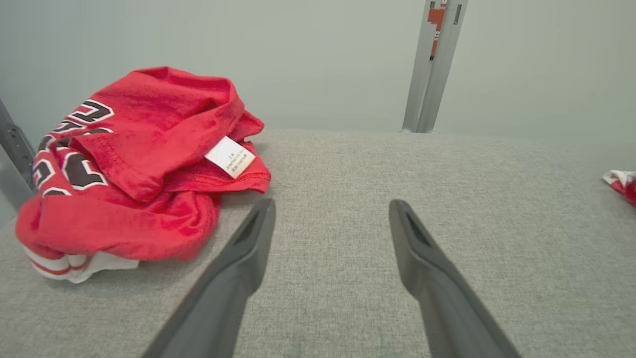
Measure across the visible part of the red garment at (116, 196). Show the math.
True size ≈ 18.4 cm
Endpoints: (33, 262), (241, 100)
Apparent size = √((241 − 33)² + (262 − 100)²) = 264 px
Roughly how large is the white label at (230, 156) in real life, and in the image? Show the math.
True size ≈ 3.0 cm
Endpoints: (215, 146), (246, 168)
Apparent size = √((246 − 215)² + (168 − 146)²) = 38 px
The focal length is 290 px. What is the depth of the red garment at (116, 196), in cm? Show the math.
Depth = focal length × true size / apparent size = 290 × 18.4 / 264 = 20.2 cm
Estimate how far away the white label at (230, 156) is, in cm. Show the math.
Depth = focal length × true size / apparent size = 290 × 3.0 / 38 = 22.9 cm
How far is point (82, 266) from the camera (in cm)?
17.3
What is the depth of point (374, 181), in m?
0.269
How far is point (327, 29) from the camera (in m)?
0.558
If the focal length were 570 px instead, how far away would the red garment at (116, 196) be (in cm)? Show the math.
Depth = focal length × true size / apparent size = 570 × 18.4 / 264 = 39.7 cm
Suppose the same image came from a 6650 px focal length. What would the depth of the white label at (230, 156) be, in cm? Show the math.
Depth = focal length × true size / apparent size = 6650 × 3.0 / 38 = 525.0 cm
